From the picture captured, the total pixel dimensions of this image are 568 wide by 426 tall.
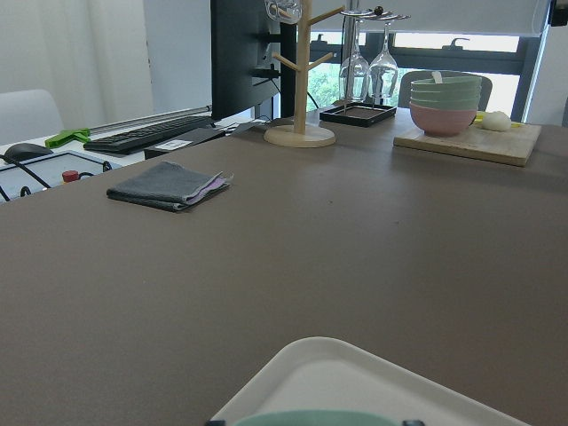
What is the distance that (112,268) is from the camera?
0.388m

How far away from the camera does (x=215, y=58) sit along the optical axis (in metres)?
0.811

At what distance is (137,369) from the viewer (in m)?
0.277

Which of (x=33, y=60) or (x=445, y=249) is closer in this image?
(x=445, y=249)

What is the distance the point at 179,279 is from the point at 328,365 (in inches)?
6.50

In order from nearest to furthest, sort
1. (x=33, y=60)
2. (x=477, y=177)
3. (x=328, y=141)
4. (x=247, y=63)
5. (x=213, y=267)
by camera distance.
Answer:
(x=213, y=267) < (x=477, y=177) < (x=328, y=141) < (x=247, y=63) < (x=33, y=60)

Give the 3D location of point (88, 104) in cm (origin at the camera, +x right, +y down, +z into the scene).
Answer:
(-113.6, -64.4, 238.7)

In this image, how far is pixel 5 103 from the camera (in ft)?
5.577

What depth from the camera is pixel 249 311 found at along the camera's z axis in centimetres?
33.5

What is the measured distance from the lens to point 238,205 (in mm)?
531

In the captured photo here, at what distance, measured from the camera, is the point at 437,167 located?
701 millimetres

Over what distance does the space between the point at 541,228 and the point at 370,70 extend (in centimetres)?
74.9

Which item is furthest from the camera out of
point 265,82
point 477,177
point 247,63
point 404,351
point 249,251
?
point 265,82

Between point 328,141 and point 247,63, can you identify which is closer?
point 328,141

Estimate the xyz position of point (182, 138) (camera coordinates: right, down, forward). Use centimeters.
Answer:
(-24.6, -18.7, 99.6)

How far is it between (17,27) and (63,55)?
25.6cm

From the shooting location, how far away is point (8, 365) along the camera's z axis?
0.906 feet

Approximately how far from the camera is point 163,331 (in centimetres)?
31.2

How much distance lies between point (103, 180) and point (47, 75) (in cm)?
224.5

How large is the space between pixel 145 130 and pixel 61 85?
1.536 metres

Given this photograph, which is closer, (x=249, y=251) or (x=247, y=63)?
(x=249, y=251)

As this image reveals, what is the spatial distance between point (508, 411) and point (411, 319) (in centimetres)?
9.5

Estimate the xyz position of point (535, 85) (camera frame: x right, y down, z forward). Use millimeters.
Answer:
(1211, -627, 1983)
